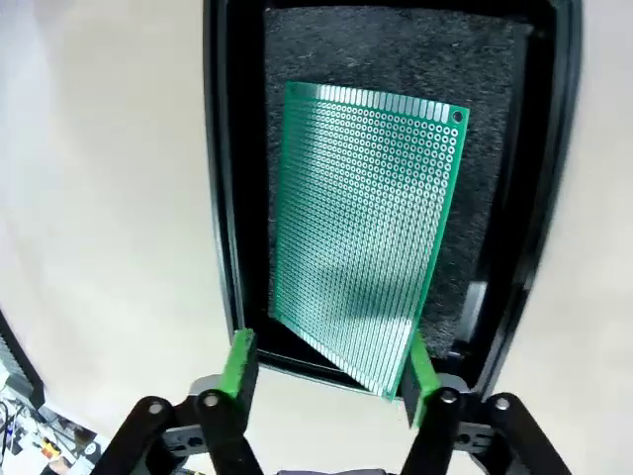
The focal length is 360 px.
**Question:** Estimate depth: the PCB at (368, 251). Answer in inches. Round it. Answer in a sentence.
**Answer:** The PCB at (368, 251) lies at roughly 6 in from the camera.

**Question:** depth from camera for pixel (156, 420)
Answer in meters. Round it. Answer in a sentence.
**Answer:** Pixel (156, 420) is at a depth of 0.09 m.

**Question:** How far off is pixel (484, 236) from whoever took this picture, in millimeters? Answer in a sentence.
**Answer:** Pixel (484, 236) has a depth from the camera of 136 mm.

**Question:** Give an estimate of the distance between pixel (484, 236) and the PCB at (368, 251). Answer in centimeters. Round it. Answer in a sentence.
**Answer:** Going straight from pixel (484, 236) to the PCB at (368, 251) covers 5 cm.

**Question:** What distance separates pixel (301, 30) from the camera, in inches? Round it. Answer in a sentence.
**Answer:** In this image, the depth of pixel (301, 30) is roughly 5 in.

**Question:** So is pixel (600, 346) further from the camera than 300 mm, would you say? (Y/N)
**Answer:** N

